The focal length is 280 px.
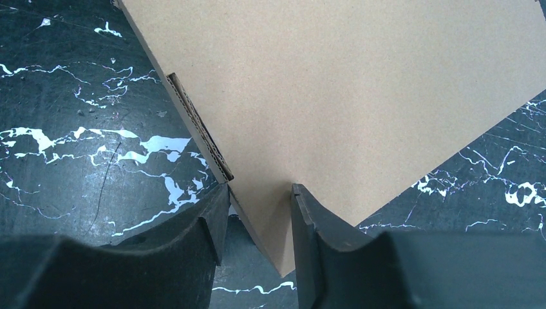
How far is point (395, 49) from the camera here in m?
0.165

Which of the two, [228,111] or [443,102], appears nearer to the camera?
[228,111]

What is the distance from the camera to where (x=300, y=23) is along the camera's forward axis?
147mm

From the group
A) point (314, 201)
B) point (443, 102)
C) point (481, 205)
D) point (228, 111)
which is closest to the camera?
point (314, 201)

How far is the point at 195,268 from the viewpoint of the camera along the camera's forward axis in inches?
3.19

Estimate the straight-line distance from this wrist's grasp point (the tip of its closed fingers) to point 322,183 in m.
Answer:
0.036

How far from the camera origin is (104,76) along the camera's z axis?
0.181 metres

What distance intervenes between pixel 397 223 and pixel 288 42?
0.181 meters

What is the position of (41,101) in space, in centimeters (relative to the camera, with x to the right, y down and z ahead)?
(-14.4, -3.5, 17.2)

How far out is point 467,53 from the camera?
0.182 metres

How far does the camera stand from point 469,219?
0.263 m

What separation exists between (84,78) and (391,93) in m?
0.193

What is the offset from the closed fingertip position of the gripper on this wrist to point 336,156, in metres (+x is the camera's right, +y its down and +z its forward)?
(0.043, -0.018, 0.007)

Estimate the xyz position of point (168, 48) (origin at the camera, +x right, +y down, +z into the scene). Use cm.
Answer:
(-4.9, -5.1, 12.9)

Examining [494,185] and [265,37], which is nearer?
[265,37]

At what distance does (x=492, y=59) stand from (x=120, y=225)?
10.85 inches

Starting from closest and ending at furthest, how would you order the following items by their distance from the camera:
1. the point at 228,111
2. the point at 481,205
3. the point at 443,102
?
the point at 228,111, the point at 443,102, the point at 481,205

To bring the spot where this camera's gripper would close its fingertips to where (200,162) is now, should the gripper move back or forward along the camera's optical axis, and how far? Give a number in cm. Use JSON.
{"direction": "forward", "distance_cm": 4.8}

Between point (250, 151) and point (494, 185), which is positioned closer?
point (250, 151)

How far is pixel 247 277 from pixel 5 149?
0.175m

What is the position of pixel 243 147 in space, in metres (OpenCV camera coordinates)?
(-0.015, -0.005, 0.141)

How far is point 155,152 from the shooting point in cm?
18.9

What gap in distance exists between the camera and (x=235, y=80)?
138 mm

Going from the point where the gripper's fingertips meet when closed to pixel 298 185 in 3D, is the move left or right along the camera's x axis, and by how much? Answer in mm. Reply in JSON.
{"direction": "right", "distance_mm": 20}

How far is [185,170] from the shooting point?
19.5 cm

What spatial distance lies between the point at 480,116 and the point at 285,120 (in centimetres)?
14.0
